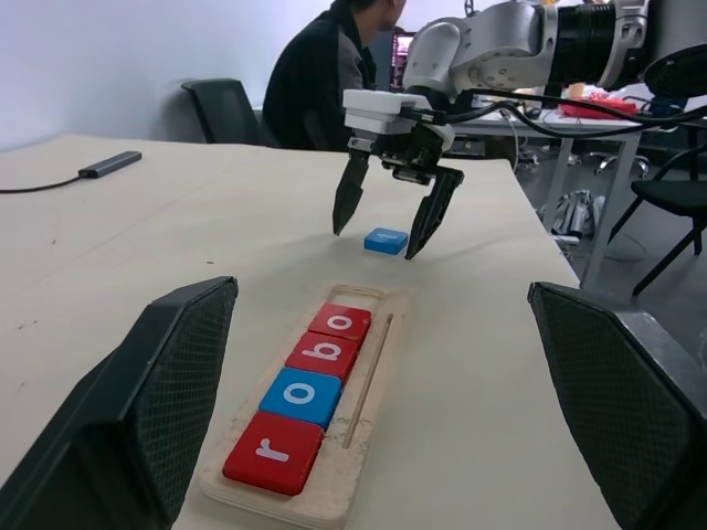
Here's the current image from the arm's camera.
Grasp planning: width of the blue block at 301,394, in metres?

about 0.035 metres

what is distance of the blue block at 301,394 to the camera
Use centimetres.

about 22.2 centimetres

